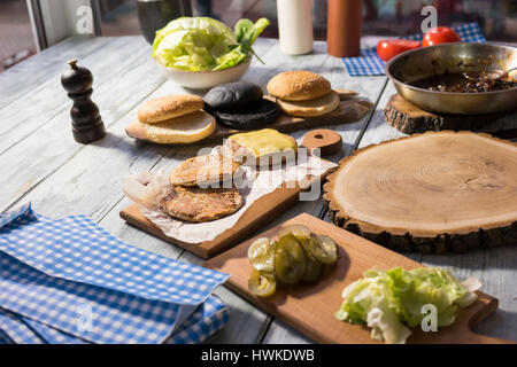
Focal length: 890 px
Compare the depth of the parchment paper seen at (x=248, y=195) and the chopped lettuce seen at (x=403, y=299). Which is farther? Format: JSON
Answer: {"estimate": "parchment paper"}
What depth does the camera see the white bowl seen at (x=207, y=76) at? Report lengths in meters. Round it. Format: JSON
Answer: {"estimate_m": 1.5}
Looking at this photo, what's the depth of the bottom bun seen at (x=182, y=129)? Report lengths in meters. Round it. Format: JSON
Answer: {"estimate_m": 1.3}
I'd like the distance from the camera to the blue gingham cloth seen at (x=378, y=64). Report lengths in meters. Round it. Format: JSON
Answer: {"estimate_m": 1.6}
